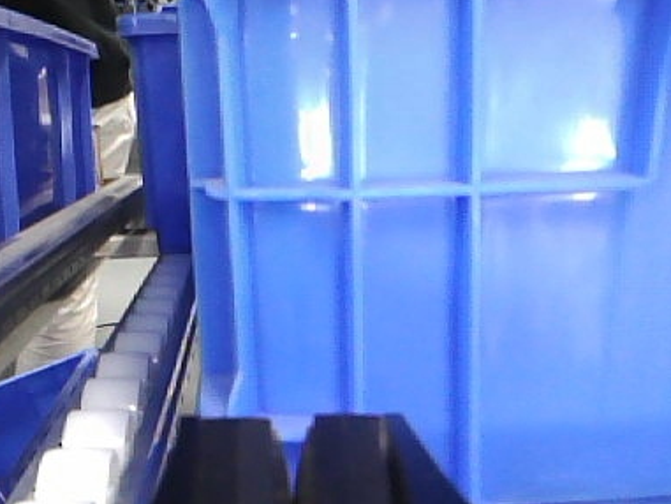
Who's closer to the camera, the point at (430, 201) or the point at (150, 81)?

the point at (430, 201)

Could you estimate how far the dark royal-blue ribbed plastic crate @ (516, 196) is from the camera?

about 23.1 cm

Is the point at (501, 57) nearer than 40 cm to the camera or not? Write 1 for yes and 0 for no.

1

Could you estimate how far the point at (393, 62) is from the camera?

about 21.9 cm

Need the closer of the point at (289, 450) and the point at (446, 66) to the camera.

the point at (446, 66)

